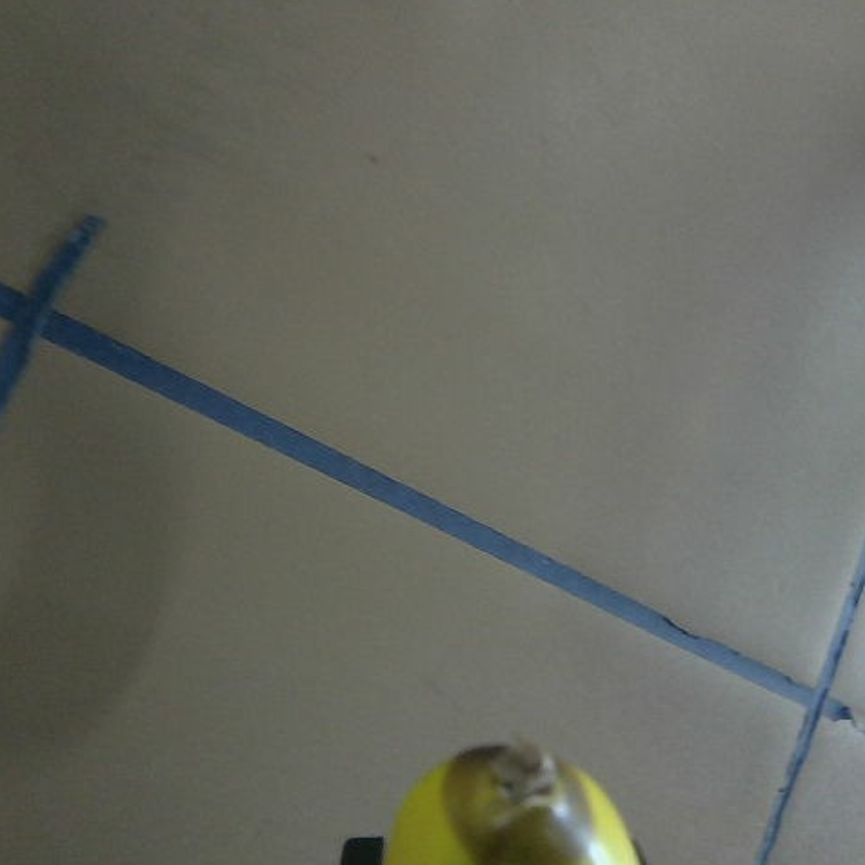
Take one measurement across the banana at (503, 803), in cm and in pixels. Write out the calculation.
Physical size: about 3.8 cm
Edges: (402, 803), (611, 803)
Size in the image = 611 - 402 = 209 px
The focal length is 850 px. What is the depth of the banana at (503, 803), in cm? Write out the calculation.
Depth = focal length * physical size / size in the image = 850 * 3.8 / 209 = 15.5 cm
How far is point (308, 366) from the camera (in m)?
0.313
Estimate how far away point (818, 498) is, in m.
0.428
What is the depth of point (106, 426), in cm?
28.5
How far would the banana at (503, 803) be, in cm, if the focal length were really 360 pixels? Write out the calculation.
Depth = focal length * physical size / size in the image = 360 * 3.8 / 209 = 6.5 cm
